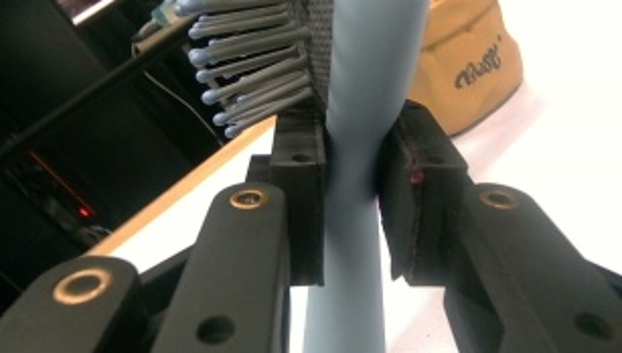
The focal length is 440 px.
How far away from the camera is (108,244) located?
0.472 meters

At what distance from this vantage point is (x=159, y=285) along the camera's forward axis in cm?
7.1

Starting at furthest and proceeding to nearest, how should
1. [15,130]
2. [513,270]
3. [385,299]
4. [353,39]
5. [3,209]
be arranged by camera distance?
[15,130] > [3,209] > [385,299] > [353,39] > [513,270]

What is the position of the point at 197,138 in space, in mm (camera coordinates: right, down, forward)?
(-432, -145, 1694)

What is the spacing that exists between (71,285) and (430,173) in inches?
2.38

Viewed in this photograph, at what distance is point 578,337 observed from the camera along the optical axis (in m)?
0.049

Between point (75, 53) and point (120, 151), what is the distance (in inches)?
14.18

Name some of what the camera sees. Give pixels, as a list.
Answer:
- bristles (242,31)

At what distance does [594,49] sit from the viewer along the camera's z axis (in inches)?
10.10

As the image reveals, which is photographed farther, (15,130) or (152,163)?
(15,130)

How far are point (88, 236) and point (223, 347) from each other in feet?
6.226

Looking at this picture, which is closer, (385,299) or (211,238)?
(211,238)

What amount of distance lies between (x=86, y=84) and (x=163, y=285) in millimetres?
1653

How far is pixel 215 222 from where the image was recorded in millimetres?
73

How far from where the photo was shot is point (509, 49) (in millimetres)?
250

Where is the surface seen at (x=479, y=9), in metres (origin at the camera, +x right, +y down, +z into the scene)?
(0.091, -0.091, 0.232)

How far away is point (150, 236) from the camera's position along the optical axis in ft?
1.262

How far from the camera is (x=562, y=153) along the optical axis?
8.21 inches
